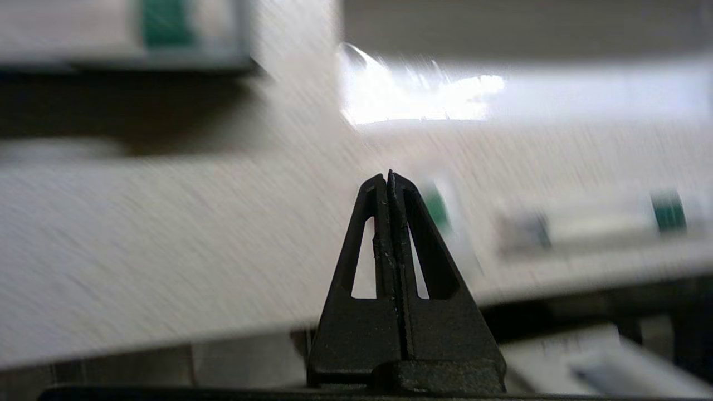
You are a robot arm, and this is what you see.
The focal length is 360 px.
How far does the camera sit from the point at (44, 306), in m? The point at (44, 306) sits about 0.22 m away.
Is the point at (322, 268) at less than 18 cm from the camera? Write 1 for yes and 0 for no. 0
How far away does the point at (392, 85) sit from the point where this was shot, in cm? Somewhere near 25 cm.
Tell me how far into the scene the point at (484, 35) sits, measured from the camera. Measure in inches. The point at (484, 35) sits about 10 in away.
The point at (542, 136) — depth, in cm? That's 27 cm.
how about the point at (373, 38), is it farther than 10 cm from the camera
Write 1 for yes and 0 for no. 1
